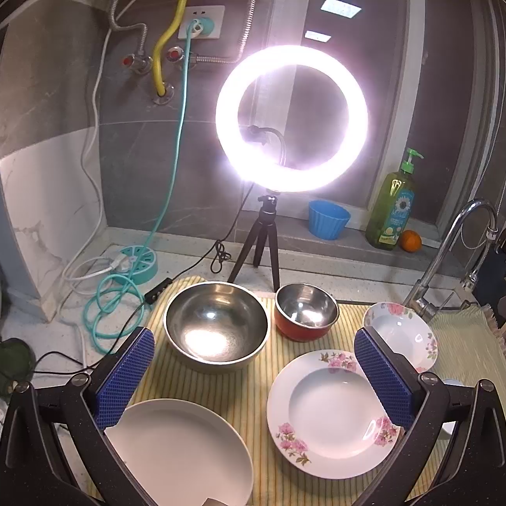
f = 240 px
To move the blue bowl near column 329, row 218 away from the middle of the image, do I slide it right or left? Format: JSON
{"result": "right"}

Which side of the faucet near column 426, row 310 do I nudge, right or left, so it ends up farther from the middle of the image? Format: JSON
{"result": "left"}

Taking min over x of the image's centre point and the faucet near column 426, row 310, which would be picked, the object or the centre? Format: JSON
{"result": "the centre"}

